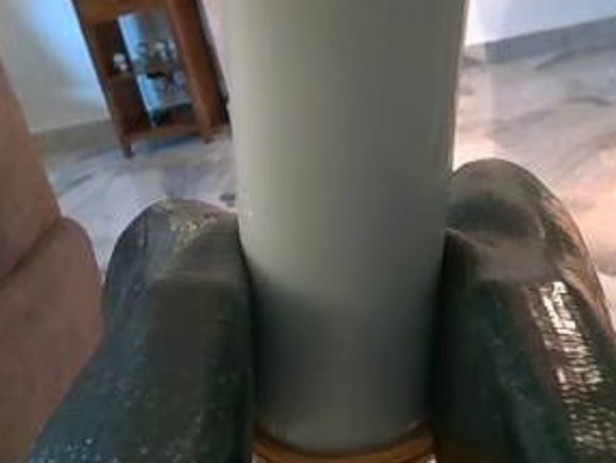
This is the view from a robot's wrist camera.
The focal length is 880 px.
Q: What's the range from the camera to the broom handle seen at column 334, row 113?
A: 7.2 cm.
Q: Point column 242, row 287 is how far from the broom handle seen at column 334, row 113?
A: 2.0 cm.
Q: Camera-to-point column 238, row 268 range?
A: 8.4 cm.
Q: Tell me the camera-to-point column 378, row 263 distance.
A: 7.9 cm.
